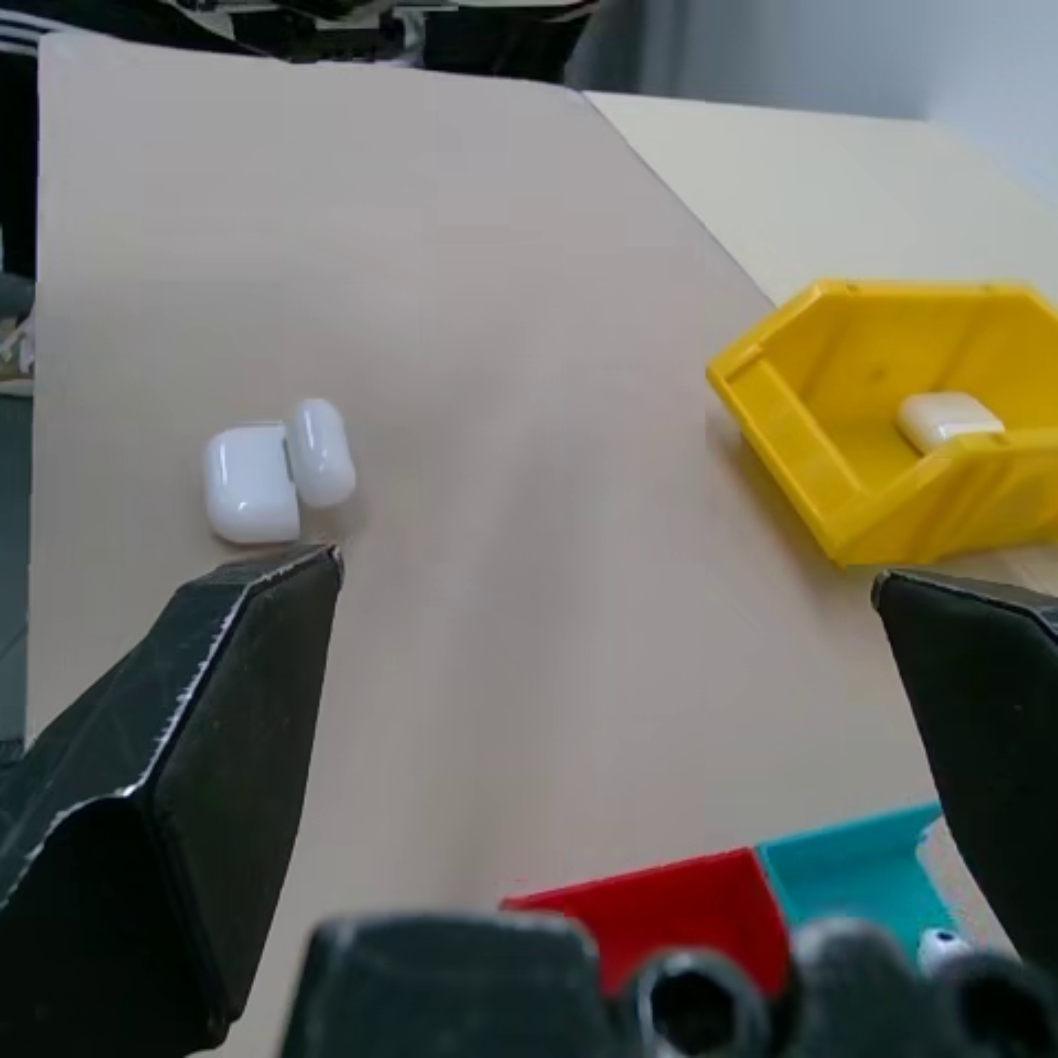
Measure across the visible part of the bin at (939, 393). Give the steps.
True span ≈ 15.1 cm
Endpoints: (855, 281), (1053, 544)
Span in the image = √((1053 − 855)² + (544 − 281)²) = 329 px
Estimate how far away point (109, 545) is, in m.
0.296
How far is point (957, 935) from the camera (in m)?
0.247
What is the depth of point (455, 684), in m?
0.284
